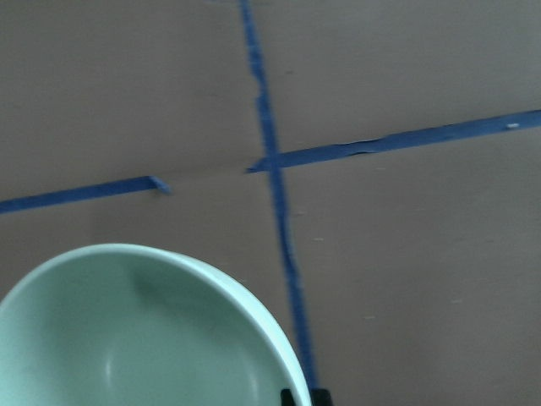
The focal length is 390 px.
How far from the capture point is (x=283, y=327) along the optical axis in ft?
0.860

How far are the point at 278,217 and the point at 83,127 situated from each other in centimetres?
16.4

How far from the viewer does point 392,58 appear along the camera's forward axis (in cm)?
24.7

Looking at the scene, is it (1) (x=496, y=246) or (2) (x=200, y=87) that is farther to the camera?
(2) (x=200, y=87)

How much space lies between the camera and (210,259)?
27.4 cm

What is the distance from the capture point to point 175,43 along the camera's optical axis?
280mm

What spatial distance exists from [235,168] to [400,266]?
4.97 inches

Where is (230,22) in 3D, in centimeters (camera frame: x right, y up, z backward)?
(-2.9, 12.5, -27.2)

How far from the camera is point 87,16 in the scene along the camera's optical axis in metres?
0.294

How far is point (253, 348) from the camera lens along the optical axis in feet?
0.634

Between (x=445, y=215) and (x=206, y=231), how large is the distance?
15.7cm

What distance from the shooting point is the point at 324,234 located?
0.846 ft

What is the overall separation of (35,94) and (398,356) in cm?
32.5

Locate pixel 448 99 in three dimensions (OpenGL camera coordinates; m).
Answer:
(0.109, 0.063, -0.240)

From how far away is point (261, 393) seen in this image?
19.1 cm

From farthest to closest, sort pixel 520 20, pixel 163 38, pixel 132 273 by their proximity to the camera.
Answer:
pixel 163 38 > pixel 520 20 > pixel 132 273

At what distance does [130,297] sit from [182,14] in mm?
200

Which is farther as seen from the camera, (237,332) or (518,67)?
(518,67)

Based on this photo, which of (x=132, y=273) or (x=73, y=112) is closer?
(x=132, y=273)

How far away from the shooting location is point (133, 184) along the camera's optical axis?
286 millimetres

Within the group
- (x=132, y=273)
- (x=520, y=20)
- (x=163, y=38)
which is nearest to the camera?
(x=132, y=273)

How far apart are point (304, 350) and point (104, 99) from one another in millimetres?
230

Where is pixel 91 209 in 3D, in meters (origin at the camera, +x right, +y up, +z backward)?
(-0.134, -0.006, -0.292)
